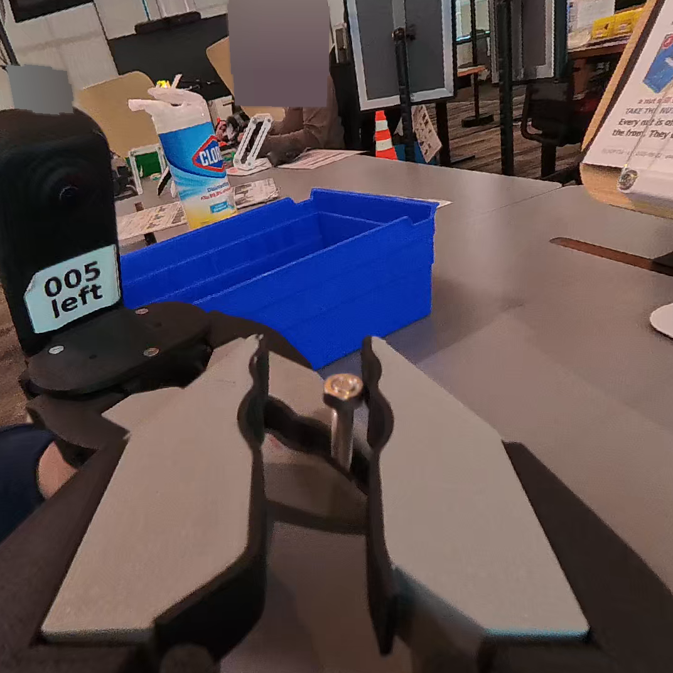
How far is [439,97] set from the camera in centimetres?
136.0

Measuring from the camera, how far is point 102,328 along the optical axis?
0.694 ft

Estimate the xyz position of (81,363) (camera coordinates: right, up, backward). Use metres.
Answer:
(-0.098, -0.012, -0.187)

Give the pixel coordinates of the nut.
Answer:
(342, 383)

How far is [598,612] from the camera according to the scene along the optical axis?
63 mm

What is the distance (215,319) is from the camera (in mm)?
221

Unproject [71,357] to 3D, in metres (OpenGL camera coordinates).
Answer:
(-0.104, -0.010, -0.192)

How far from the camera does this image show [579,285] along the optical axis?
0.49 meters

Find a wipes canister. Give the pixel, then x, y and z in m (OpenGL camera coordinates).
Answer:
(194, 157), at (-0.212, 0.253, -0.765)

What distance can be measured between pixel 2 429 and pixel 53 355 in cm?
13.8

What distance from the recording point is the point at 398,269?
44.3 centimetres

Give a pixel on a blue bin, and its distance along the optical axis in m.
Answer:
(301,268), 0.384 m

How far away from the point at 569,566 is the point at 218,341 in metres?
0.16

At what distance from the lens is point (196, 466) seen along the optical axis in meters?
0.09

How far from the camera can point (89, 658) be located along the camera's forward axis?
55 mm
